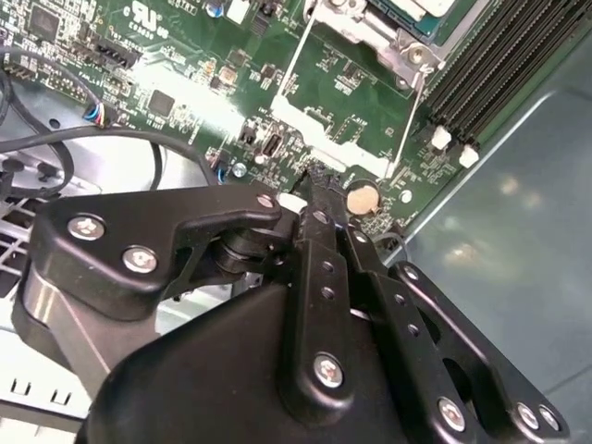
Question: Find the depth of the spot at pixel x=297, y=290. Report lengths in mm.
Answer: 83 mm

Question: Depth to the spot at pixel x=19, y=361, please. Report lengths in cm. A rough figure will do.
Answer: 17 cm

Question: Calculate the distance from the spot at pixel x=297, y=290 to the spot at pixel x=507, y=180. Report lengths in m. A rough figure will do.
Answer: 0.15 m

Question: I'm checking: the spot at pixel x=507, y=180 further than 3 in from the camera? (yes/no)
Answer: yes

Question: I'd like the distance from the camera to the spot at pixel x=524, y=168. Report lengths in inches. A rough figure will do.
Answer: 7 in

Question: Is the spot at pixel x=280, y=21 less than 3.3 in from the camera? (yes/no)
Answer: no

